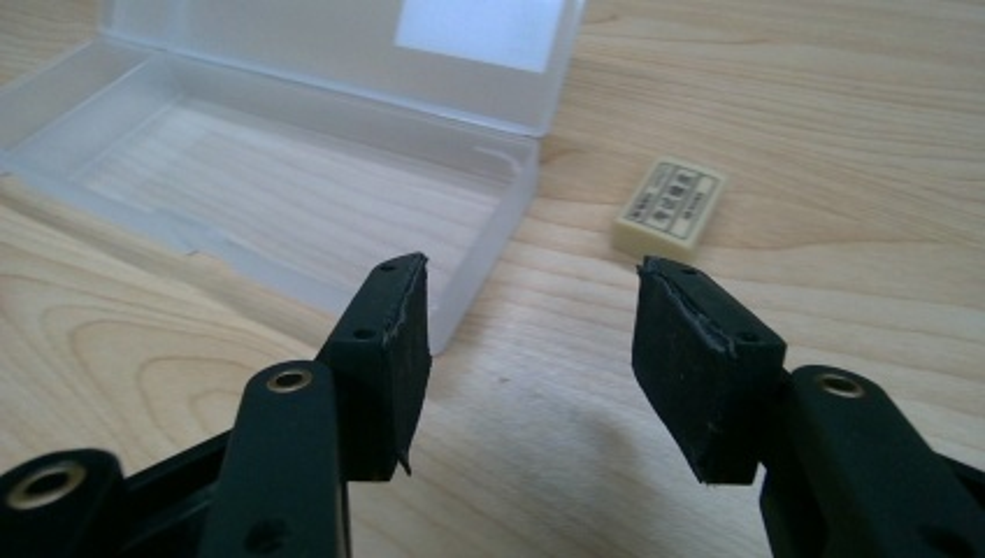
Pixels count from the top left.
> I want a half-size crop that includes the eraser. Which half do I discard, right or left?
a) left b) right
a
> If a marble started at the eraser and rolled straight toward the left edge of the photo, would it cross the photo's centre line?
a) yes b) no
a
